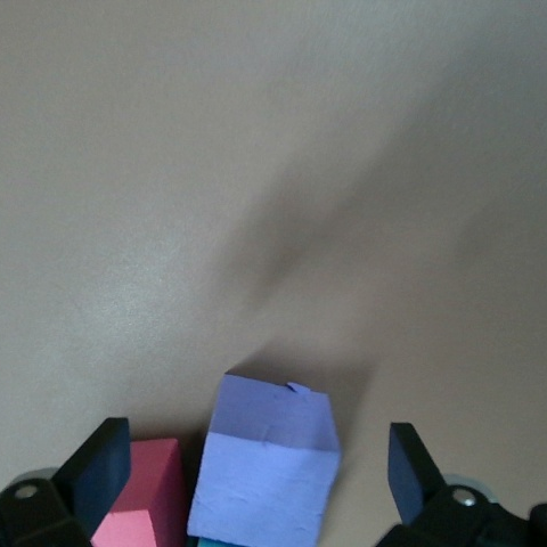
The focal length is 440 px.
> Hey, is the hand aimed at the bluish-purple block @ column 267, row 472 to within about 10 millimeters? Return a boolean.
false
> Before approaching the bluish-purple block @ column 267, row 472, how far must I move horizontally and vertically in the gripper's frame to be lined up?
1 millimeter right; 31 millimeters down
